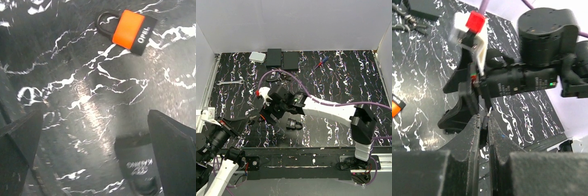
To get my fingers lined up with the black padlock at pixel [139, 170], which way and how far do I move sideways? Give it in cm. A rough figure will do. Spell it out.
Right by six centimetres.
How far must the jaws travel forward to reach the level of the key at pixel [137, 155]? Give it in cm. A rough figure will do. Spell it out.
One centimetre.
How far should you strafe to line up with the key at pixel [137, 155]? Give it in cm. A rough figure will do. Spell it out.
Right by six centimetres.
